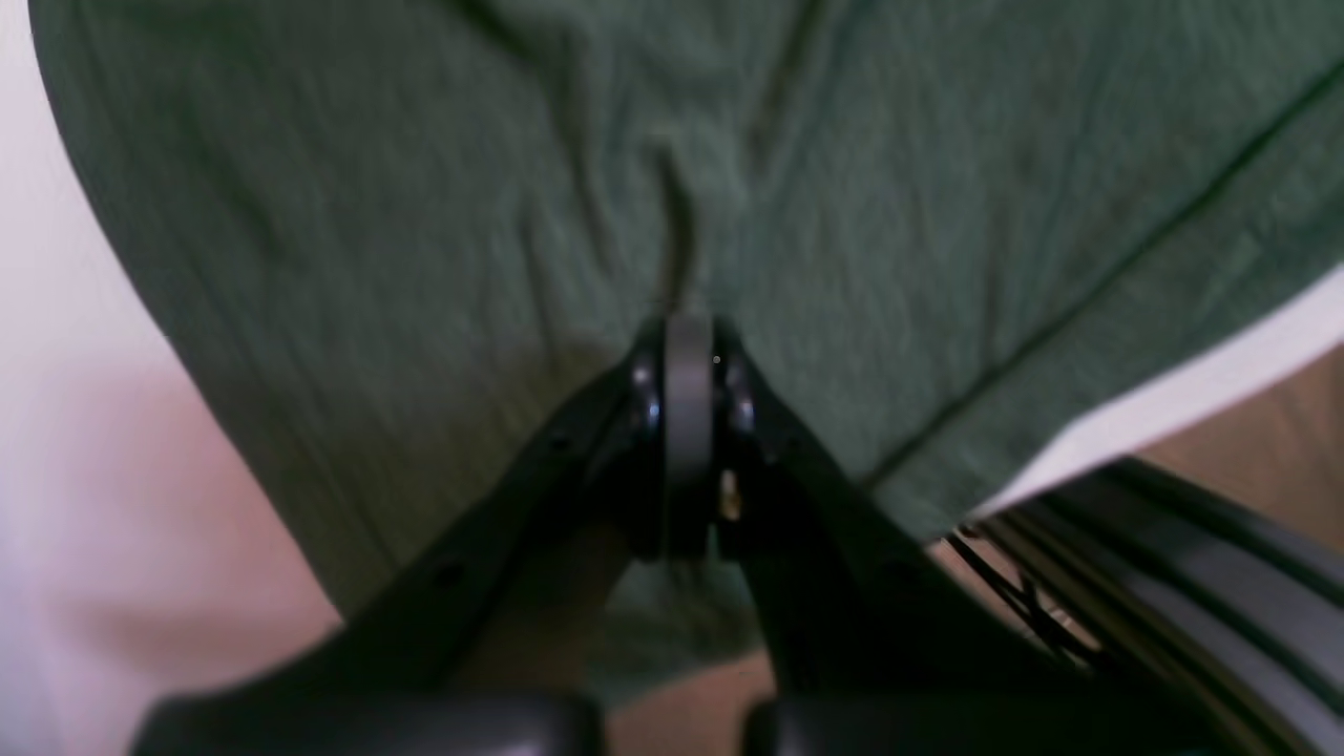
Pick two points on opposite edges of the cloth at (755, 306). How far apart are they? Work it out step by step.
Actual size ≈ 28.3 cm
Edges: (146, 306), (1273, 306)
Apparent size = 1273 - 146 = 1127 px
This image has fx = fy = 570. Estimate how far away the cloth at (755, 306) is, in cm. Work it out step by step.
Distance = focal length * actual size / apparent size = 570 * 28.3 / 1127 = 14.3 cm
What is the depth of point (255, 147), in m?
0.136
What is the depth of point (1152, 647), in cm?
20.3
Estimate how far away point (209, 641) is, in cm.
16.5
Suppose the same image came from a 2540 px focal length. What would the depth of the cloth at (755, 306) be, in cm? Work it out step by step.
Distance = focal length * actual size / apparent size = 2540 * 28.3 / 1127 = 63.8 cm
